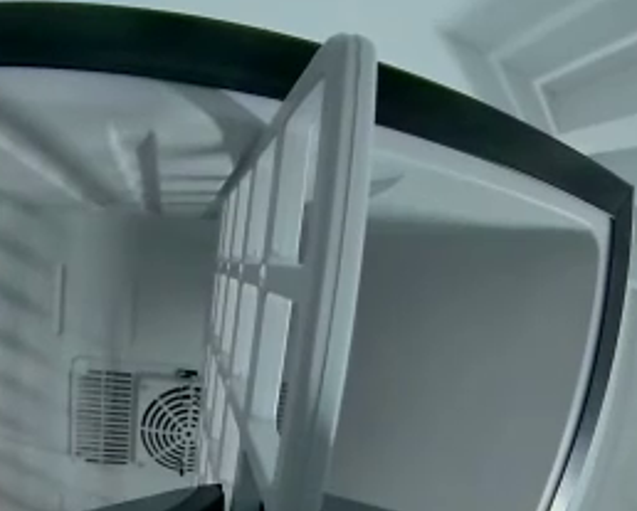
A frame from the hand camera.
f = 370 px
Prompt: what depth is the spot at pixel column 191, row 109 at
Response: about 12.1 centimeters

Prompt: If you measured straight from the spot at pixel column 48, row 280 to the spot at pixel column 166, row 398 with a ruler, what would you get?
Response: about 14.3 centimeters

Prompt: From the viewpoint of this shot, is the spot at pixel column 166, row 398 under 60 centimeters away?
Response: yes

